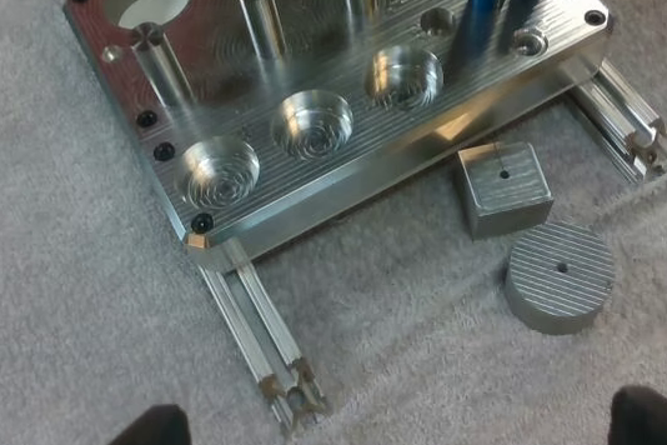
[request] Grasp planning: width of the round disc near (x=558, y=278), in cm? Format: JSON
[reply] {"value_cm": 5.0}
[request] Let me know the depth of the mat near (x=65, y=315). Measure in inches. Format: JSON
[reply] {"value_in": 15.8}
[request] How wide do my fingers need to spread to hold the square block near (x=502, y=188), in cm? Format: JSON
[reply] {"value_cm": 4.3}
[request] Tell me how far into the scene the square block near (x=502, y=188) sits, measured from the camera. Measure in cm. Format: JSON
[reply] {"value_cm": 38.5}
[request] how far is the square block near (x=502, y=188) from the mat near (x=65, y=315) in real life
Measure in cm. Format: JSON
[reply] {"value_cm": 23.6}
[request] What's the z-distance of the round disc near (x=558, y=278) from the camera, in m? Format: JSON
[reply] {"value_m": 0.362}
